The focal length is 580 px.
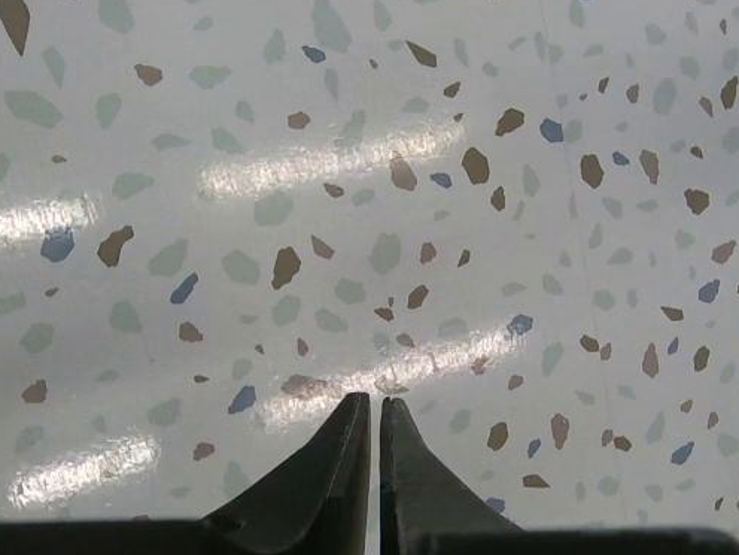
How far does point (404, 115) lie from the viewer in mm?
290

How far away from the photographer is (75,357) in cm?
25.6

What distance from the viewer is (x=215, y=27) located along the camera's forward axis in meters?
0.266

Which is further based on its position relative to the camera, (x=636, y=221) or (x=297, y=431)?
(x=636, y=221)

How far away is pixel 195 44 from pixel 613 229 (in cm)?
23.5

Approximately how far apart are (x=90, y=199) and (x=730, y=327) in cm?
36.7

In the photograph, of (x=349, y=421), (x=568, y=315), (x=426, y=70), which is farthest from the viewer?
(x=568, y=315)

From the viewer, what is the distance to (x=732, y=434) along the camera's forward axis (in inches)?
14.03

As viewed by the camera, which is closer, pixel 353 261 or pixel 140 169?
pixel 140 169

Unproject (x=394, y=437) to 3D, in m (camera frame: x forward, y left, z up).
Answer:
(0.107, -0.005, -0.030)

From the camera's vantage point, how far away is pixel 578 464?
1.068ft

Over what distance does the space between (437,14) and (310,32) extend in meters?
0.065

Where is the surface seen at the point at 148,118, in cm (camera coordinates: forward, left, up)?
(26.0, 9.5, 6.8)

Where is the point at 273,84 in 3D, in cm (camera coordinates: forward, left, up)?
(27.3, 4.4, 8.8)

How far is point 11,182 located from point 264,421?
0.483 ft

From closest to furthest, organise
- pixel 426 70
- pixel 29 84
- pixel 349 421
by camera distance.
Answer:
pixel 349 421 → pixel 29 84 → pixel 426 70

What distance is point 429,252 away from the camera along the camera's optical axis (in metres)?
0.296

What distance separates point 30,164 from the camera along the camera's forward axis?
0.816ft

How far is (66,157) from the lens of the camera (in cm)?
25.2

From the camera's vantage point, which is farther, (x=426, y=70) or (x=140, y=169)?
(x=426, y=70)

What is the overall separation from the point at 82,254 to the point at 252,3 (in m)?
0.133

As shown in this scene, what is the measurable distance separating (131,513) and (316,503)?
22.4 cm

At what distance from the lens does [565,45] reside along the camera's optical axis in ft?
1.024
